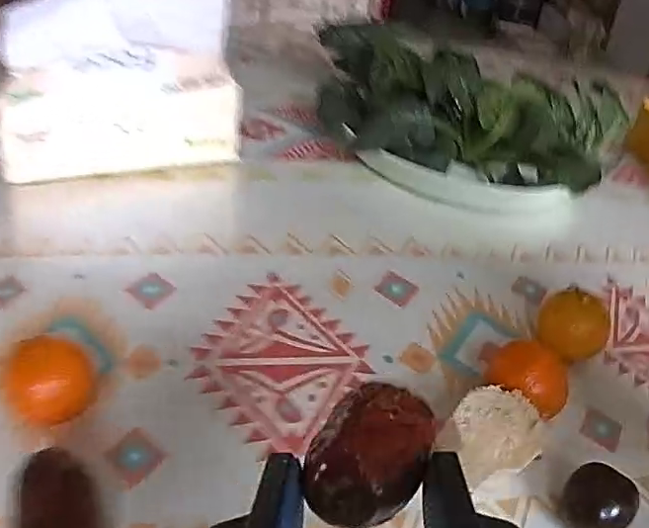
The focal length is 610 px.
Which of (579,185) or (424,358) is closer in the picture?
(424,358)

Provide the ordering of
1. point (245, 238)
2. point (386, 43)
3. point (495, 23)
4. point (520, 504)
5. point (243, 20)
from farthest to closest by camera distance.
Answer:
point (495, 23)
point (243, 20)
point (386, 43)
point (245, 238)
point (520, 504)

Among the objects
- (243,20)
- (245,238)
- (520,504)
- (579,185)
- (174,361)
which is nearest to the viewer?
(520,504)

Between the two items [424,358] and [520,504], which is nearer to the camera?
[520,504]

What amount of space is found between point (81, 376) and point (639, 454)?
0.214 m

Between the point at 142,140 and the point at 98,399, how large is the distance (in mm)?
159

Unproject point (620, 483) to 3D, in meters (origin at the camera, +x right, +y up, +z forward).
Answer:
(0.098, -0.072, 0.175)

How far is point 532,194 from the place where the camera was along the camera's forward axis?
32.9 centimetres

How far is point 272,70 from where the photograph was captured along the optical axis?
18.85 inches

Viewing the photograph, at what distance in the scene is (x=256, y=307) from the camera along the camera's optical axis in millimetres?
258

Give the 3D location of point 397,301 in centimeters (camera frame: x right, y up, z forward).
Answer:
(3.3, -1.7, 27.1)

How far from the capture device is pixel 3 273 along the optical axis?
25.7 centimetres

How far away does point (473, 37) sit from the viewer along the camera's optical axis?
3178 mm

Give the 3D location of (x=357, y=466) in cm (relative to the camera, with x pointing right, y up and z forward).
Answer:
(0.5, -3.5, 10.1)

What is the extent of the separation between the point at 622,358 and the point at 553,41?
3333 millimetres

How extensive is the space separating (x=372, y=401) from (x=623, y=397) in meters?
0.177

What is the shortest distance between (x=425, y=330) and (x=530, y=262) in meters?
0.088

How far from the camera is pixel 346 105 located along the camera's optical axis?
37.6 centimetres

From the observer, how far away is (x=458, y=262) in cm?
29.9

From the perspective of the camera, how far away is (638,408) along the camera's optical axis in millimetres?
232

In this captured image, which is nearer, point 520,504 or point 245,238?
point 520,504

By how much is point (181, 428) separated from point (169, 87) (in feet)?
0.616

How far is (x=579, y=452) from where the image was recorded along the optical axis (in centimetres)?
21.2
